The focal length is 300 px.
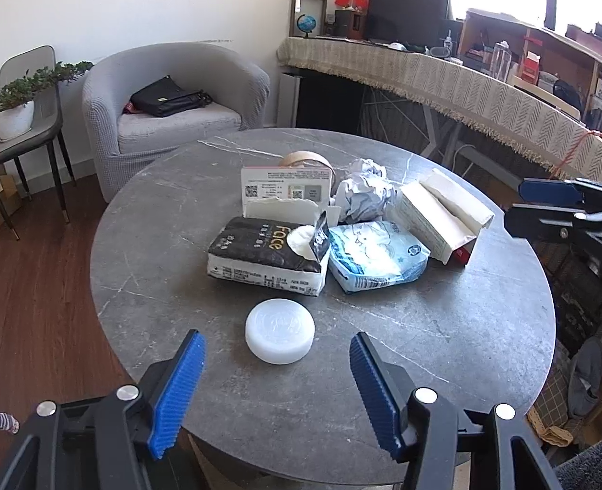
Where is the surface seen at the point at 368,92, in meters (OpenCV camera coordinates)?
(0.435, -0.952, 1.640)

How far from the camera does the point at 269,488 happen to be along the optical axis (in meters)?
0.358

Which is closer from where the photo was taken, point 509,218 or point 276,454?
point 276,454

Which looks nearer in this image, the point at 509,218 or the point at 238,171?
the point at 509,218

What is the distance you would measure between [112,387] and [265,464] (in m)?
0.674

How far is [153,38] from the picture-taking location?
109.8 cm

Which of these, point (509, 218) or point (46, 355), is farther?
point (46, 355)

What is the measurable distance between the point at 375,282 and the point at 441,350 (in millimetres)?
66

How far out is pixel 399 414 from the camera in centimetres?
6.7

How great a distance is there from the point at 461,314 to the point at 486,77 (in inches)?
33.37

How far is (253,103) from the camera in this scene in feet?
3.389

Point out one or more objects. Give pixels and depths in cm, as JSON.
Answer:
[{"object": "torn printed box", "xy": [285, 192], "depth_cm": 24.6}, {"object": "round grey tabletop", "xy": [446, 327], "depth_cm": 18.5}, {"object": "blue-and-white wipes pack", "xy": [376, 255], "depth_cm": 21.7}, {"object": "white round lid", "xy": [280, 332], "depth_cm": 15.6}, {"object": "black tissue pack", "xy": [266, 252], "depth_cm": 17.7}]

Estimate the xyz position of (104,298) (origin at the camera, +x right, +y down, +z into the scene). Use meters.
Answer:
(-0.133, 0.036, 0.166)

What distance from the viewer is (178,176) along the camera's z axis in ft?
0.992

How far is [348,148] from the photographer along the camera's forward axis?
42.6 centimetres

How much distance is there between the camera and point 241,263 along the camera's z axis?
6.85 inches

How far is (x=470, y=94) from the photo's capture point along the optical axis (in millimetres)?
726

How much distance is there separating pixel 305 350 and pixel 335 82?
1686mm
